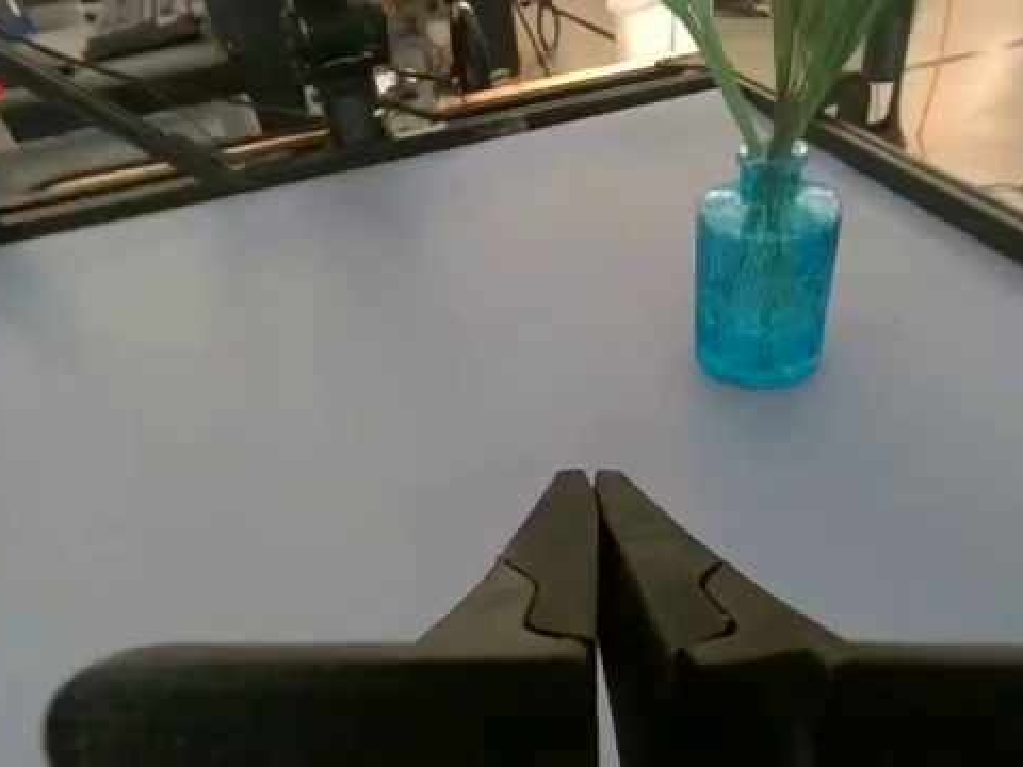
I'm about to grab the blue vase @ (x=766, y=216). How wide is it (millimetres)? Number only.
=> 61
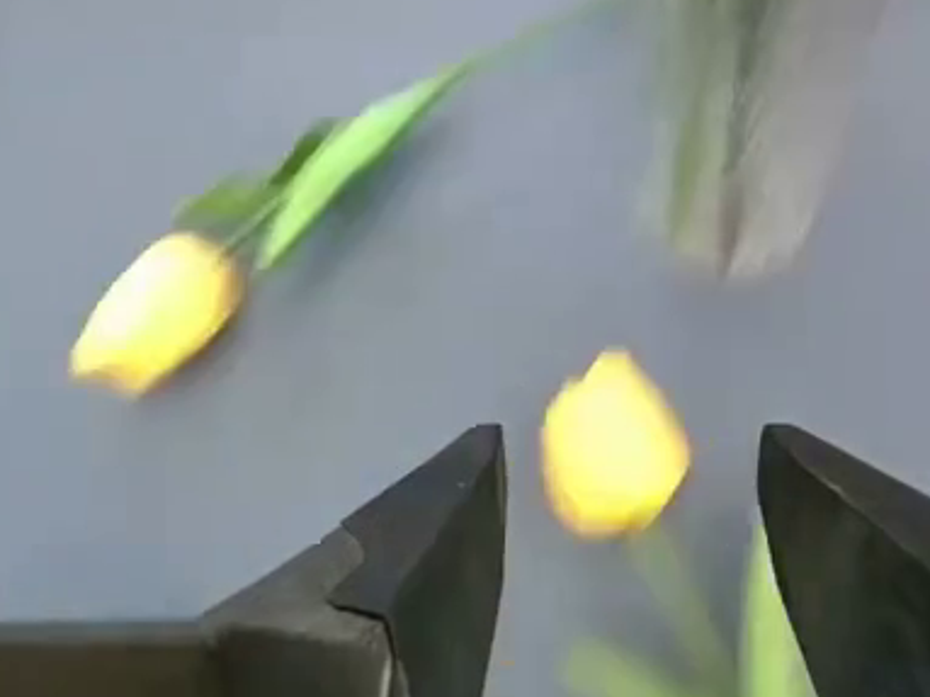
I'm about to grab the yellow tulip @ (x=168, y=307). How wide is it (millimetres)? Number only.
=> 32
